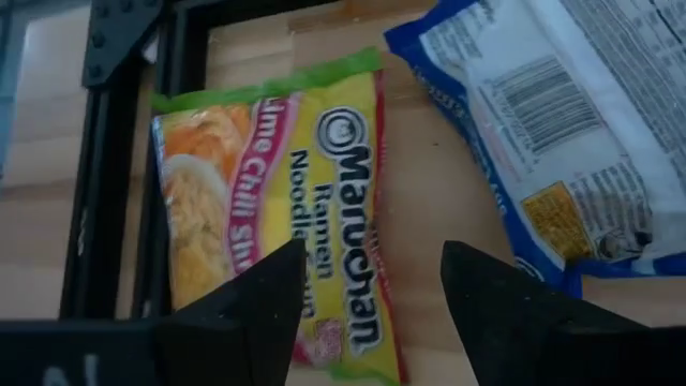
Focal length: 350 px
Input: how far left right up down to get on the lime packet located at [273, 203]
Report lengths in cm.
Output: left: 3.9 centimeters, up: 0.6 centimeters
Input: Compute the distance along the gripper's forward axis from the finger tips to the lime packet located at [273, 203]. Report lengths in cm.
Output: 3.1 centimeters
